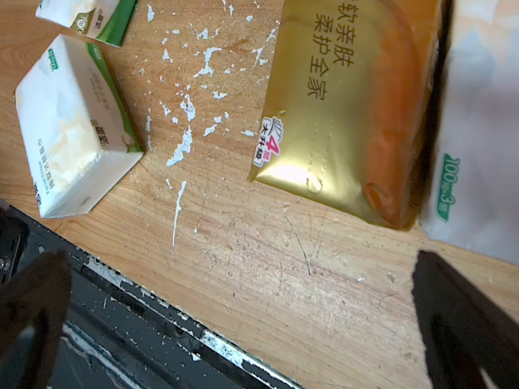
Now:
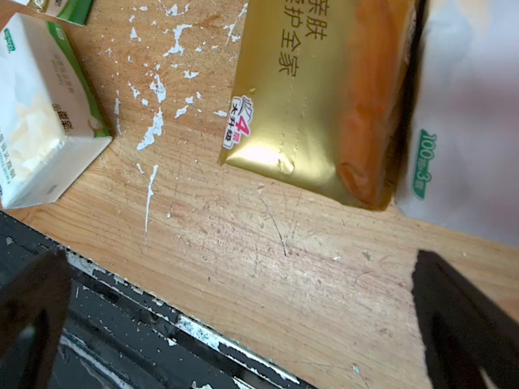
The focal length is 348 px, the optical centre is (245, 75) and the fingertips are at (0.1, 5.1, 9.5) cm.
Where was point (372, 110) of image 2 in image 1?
[397, 133]
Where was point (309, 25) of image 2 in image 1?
[337, 52]
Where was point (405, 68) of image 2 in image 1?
[429, 94]
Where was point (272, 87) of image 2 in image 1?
[301, 109]
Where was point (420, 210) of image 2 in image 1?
[445, 232]
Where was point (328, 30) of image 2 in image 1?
[355, 57]
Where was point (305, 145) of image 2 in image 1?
[332, 165]
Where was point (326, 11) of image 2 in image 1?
[353, 40]
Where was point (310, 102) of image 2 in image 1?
[337, 124]
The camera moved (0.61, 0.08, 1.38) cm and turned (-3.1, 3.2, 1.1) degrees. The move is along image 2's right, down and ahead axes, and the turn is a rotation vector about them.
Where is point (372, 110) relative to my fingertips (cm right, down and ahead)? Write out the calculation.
Match in image 1: (397, 133)
Lens distortion: small
Corrected for the turn = (397, 133) rotated by (3.1, -3.2, -1.1) degrees = (374, 110)
Disparity in x = 374 − 372 = 2 px, too small to triangulate
Depth ≈ 15.1 cm
Right of the camera = (x − centre x) × depth / focal length = (372 − 245) × 15.1 / 348 = 5.5 cm
Down from the camera = (y − centre y) × depth / focal length = (110 − 75) × 15.1 / 348 = 1.5 cm
Offset = (right, down, depth) − fingertips = (5.5, 1.5, 15.1) − (0.1, 5.1, 9.5) = (5.4, -3.6, 5.6) cm
Between the fingers? no
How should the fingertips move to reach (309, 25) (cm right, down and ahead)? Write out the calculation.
Match in image 1: (337, 52)
Lens distortion: small
Corrected for the turn = (337, 52) rotated by (3.1, -3.2, -1.1) degrees = (316, 32)
Disparity in x = 316 − 309 = 7 px, too small to triangulate
Depth ≈ 16.2 cm
Right of the camera = (x − centre x) × depth / focal length = (309 − 245) × 16.2 / 348 = 3.0 cm
Down from the camera = (y − centre y) × depth / focal length = (25 − 75) × 16.2 / 348 = -2.3 cm
Offset = (right, down, depth) − fingertips = (3.0, -2.3, 16.2) − (0.1, 5.1, 9.5) = (2.9, -7.4, 6.7) cm
Between the fingers? no
